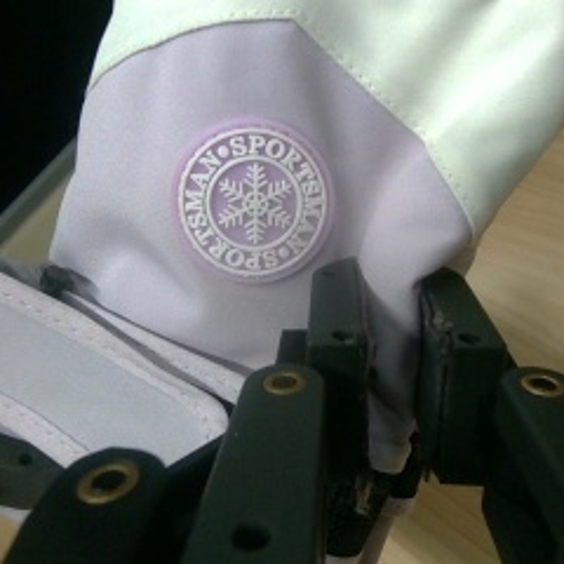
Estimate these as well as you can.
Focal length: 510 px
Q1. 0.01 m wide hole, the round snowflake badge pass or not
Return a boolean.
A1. false

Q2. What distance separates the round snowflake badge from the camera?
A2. The picture puts the round snowflake badge at a depth of 0.091 m.

